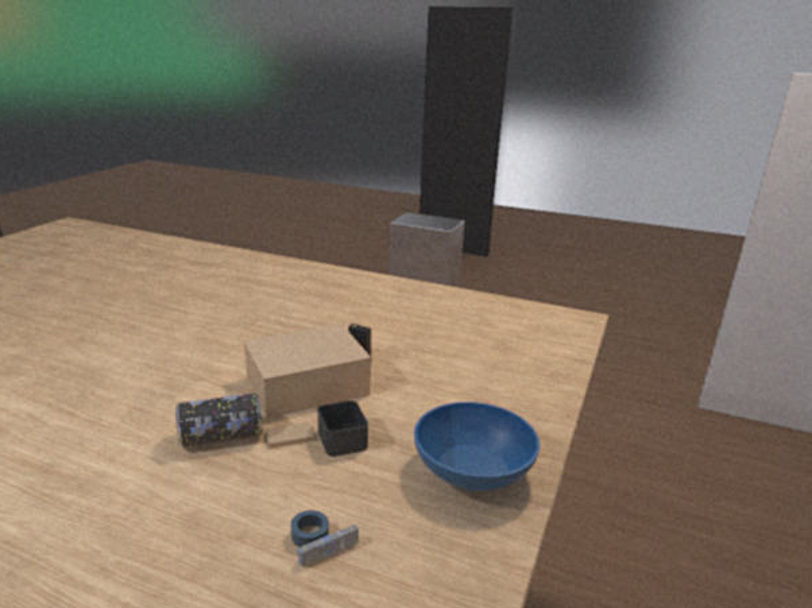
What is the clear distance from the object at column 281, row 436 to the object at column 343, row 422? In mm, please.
10 mm
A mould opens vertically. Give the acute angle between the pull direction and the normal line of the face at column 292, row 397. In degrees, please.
90 deg
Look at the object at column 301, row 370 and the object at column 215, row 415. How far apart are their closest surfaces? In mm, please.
12 mm
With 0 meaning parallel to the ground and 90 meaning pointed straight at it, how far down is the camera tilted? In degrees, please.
24 deg
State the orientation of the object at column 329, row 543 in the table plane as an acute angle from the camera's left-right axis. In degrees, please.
34 deg
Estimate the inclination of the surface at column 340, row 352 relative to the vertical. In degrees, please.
90 deg
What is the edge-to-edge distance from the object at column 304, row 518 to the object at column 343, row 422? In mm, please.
133 mm
